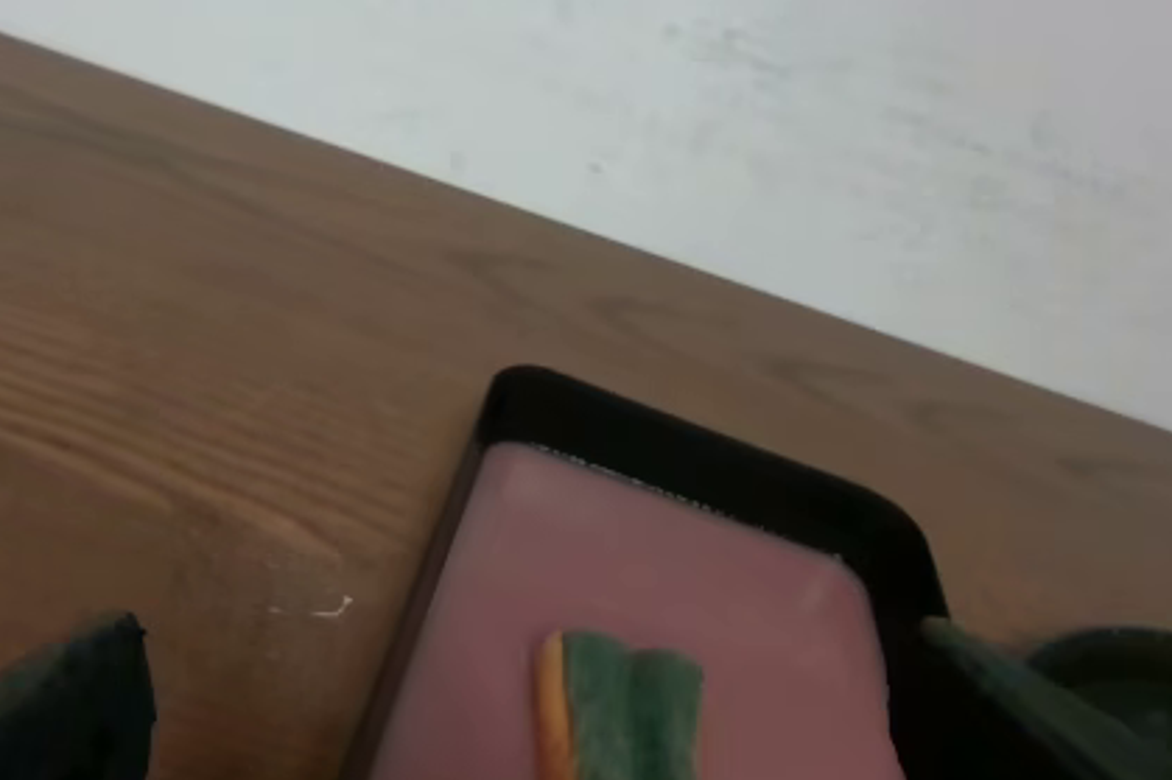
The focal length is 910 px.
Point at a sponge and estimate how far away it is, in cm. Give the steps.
Location: (619, 733)
Opposite edges: (538, 738), (698, 735)
Size in pixels = sqrt((698 - 538)**2 + (738 - 735)**2) = 160 px
True size ~ 4.8 cm
Depth = focal length * true size / size in pixels = 910 * 4.8 / 160 = 27.3 cm
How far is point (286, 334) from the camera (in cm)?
41.8
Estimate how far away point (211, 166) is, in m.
0.530
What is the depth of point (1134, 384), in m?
0.641
